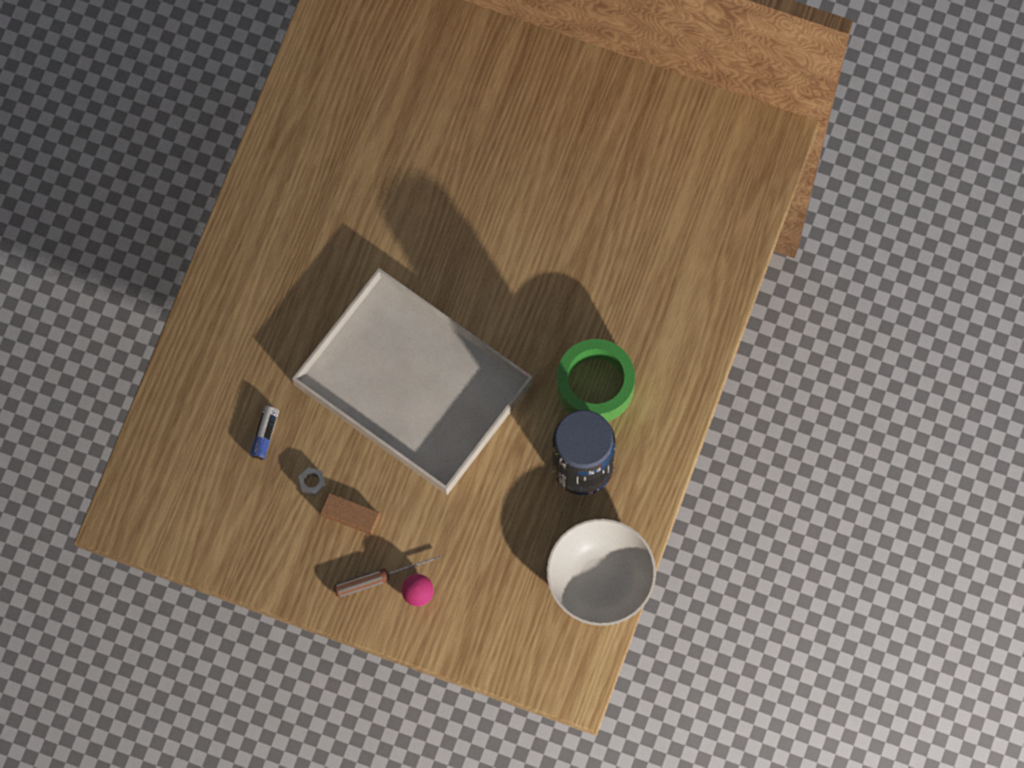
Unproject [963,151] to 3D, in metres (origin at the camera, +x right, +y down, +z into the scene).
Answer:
(0.711, -0.366, 5.066)

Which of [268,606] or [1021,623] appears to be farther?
[1021,623]

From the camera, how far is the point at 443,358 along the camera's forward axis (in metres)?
4.349

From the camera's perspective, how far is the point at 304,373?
4.340 meters

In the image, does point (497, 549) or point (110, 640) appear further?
point (110, 640)

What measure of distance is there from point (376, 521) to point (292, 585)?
0.140 meters

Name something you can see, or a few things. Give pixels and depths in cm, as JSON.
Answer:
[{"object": "jar", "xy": [583, 452], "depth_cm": 415.6}, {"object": "tray", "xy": [412, 381], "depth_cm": 434.1}]

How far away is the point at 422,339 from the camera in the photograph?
14.293ft

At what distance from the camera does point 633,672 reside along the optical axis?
4.851 metres

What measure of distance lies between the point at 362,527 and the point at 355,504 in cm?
3.3

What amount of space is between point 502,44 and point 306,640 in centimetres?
99.3

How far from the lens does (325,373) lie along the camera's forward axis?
434.5 cm

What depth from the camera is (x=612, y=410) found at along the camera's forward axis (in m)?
4.280

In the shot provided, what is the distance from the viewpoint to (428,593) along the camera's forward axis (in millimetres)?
4231

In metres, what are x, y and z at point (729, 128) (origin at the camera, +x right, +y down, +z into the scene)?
(0.300, -0.352, 4.435)

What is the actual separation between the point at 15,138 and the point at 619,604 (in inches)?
56.07

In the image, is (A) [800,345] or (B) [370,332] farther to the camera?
(A) [800,345]

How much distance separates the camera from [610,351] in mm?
4302
